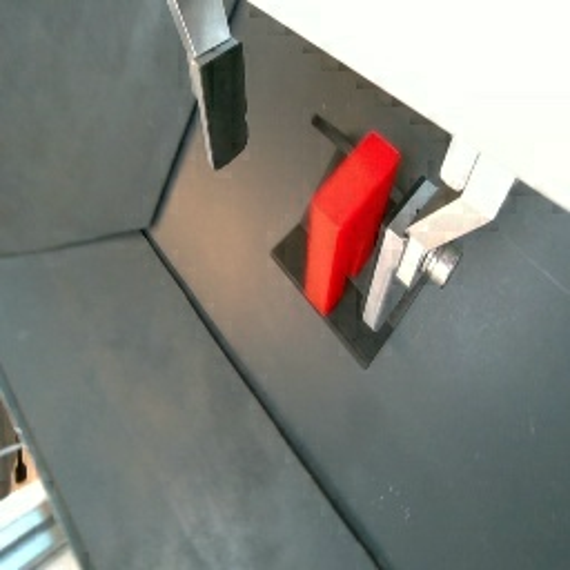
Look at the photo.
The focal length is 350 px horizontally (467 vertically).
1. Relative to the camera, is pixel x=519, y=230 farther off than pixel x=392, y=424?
no
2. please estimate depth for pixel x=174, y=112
40.2 cm
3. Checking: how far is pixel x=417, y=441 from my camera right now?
31.8 cm
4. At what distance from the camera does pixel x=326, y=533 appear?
34.5 cm
